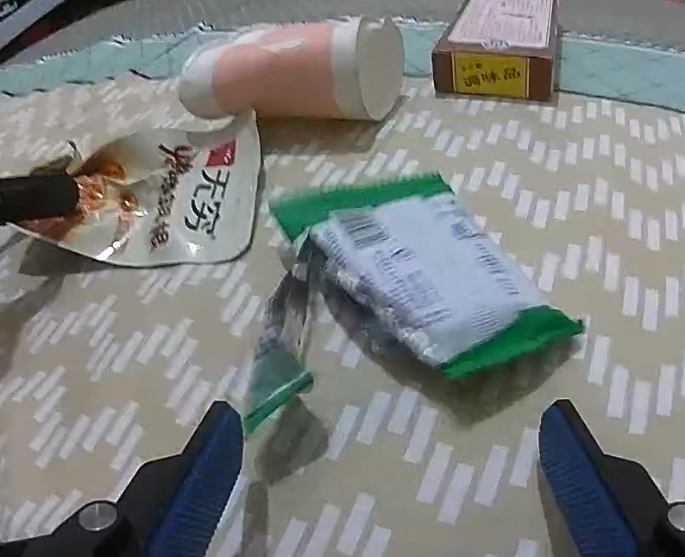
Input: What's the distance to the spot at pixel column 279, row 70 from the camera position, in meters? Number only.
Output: 0.212
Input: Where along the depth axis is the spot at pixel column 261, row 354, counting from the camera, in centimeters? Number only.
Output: 14.8
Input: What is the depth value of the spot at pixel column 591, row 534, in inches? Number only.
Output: 3.1
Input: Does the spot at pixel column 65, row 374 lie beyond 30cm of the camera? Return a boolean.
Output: False
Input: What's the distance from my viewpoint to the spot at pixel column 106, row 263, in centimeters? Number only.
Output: 21.1
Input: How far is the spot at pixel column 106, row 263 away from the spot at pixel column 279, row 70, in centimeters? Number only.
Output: 10.9
